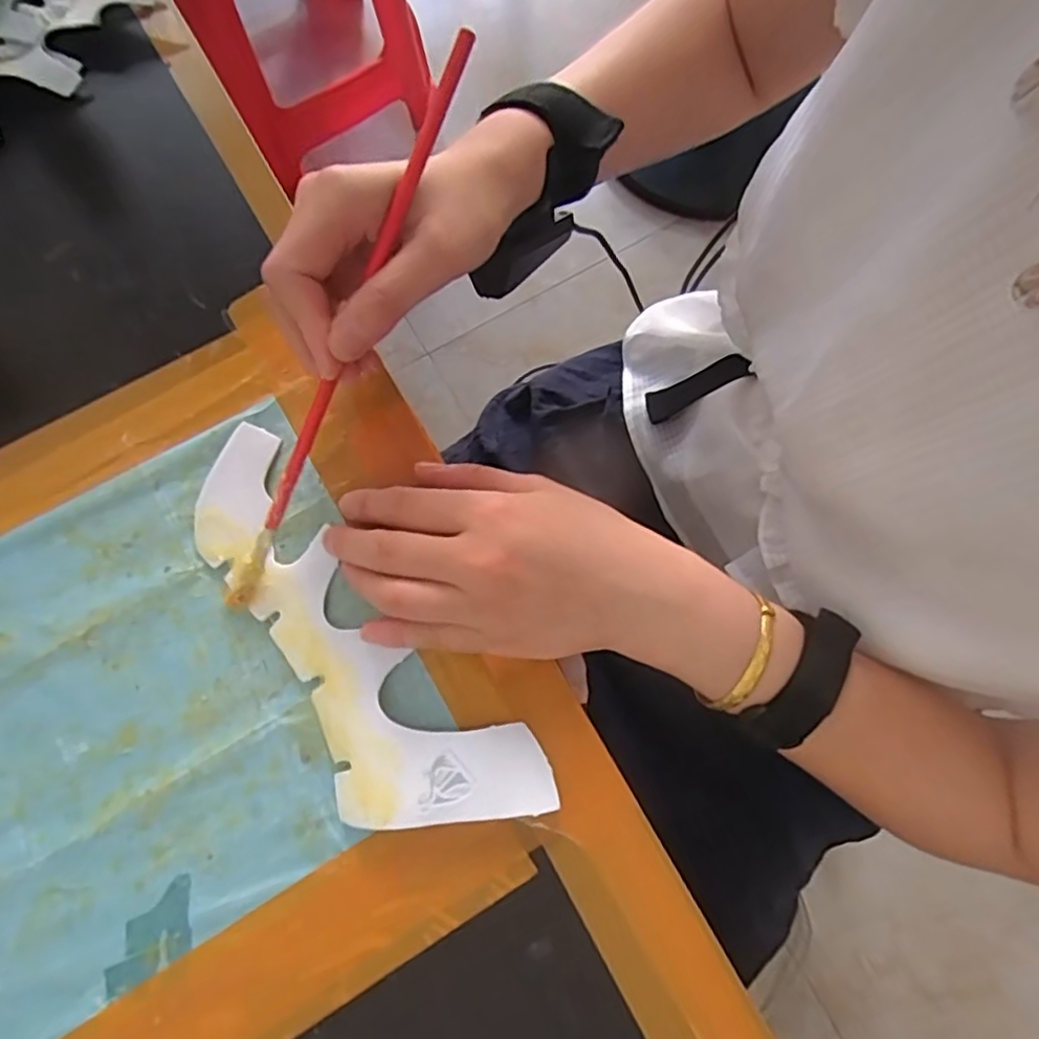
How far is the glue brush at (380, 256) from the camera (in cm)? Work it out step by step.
Edge pixels: (474, 32), (233, 605)
Physical size across the line of sight ≈ 25.6 cm
Apparent size = √((474 - 233)² + (605 - 32)²) = 622 px
Focal length ≈ 660 px
Depth = focal length · physical size / apparent size = 660 · 25.6 / 622 = 27.2 cm
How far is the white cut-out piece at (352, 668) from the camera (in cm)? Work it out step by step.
Edge pixels: (233, 432), (557, 811)
Physical size across the line of sight ≈ 22.5 cm
Apparent size = √((557 - 233)² + (811 - 432)²) = 499 px
Depth = focal length · physical size / apparent size = 660 · 22.5 / 499 = 29.8 cm
